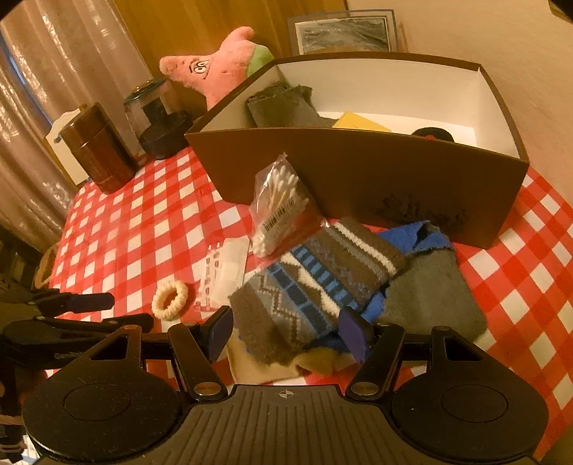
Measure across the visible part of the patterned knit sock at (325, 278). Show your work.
True span ≈ 14.2 cm
Endpoints: (243, 339), (381, 238)
Apparent span = √((381 - 243)² + (339 - 238)²) = 171 px
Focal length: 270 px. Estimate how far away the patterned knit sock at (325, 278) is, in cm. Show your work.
Depth = focal length · true span / apparent span = 270 · 14.2 / 171 = 22.4 cm
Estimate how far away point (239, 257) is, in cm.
29.5
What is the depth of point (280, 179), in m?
0.242
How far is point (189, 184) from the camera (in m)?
0.415
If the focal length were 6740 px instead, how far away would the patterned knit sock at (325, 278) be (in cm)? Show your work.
Depth = focal length · true span / apparent span = 6740 · 14.2 / 171 = 559.7 cm
